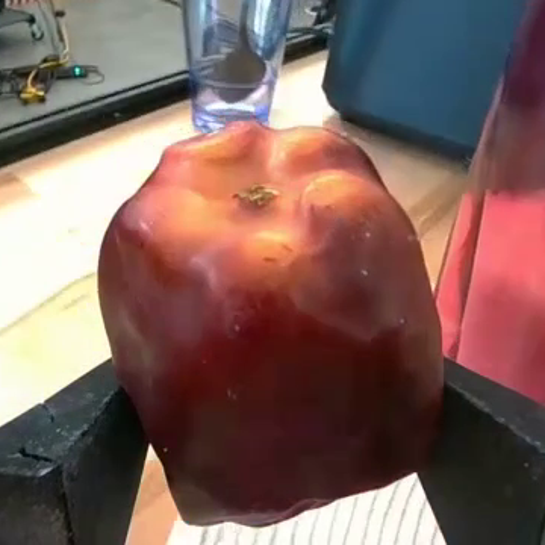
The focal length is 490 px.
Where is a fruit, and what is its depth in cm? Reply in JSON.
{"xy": [264, 286], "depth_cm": 6.1}
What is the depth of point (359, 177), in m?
0.07
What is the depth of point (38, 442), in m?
0.06
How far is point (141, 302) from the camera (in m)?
0.07
